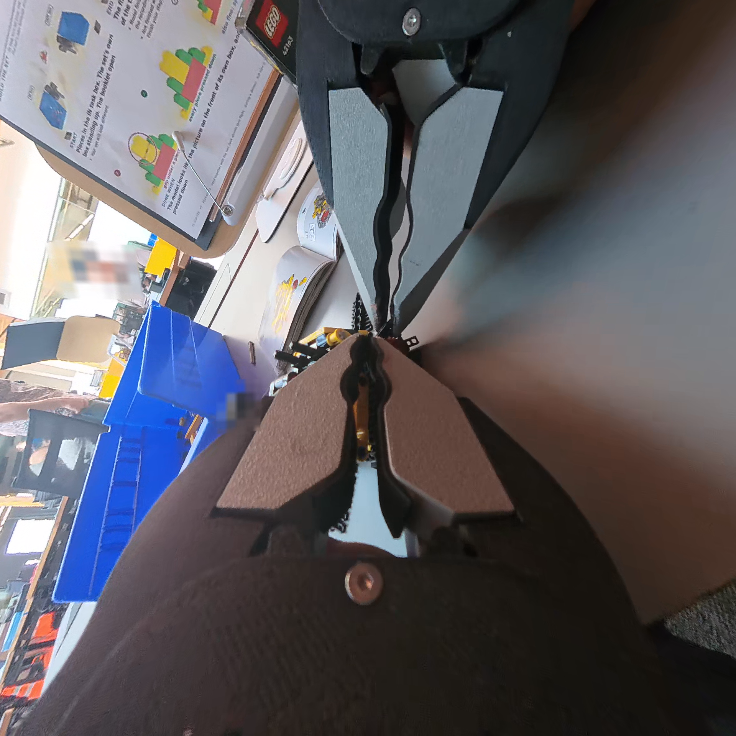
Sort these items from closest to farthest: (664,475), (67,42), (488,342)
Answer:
(664,475)
(488,342)
(67,42)

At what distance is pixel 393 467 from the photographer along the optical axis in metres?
0.073

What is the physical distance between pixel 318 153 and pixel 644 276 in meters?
0.130

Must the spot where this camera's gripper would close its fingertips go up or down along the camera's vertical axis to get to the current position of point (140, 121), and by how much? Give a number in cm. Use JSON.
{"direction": "up", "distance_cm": 25.1}

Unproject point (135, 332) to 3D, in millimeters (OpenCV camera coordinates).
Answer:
(-1490, -225, 1979)

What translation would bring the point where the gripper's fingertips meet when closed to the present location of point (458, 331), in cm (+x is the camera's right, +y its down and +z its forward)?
(4.6, -0.4, 0.5)

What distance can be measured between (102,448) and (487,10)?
56.9cm

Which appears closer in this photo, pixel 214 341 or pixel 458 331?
pixel 458 331

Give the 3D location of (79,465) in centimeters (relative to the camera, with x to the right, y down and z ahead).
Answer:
(-124.7, 42.0, 133.5)

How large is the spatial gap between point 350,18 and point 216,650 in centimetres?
16.4

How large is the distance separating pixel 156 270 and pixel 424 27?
209.2cm

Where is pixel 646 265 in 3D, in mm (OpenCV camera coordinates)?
(96, -35, 106)

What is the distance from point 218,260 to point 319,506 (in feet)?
8.083

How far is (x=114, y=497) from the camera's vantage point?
1.204ft

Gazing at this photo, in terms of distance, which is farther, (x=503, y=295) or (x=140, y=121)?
(x=140, y=121)

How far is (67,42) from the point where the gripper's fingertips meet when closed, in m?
0.462

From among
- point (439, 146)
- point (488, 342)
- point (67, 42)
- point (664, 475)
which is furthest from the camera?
point (67, 42)

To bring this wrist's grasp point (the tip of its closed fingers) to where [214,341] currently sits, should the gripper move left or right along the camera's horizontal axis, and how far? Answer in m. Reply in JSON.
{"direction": "left", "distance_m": 0.220}

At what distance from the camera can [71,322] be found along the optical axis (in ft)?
5.584

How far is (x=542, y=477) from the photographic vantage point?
7.1 cm

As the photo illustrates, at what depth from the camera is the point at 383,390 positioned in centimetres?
10.4

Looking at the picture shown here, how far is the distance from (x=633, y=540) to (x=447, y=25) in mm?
162

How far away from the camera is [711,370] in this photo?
3.44 inches

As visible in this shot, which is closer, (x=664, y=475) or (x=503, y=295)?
(x=664, y=475)

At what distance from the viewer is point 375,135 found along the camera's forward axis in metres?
0.117

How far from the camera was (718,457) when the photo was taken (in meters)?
0.082

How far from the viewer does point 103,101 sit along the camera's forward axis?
327 mm
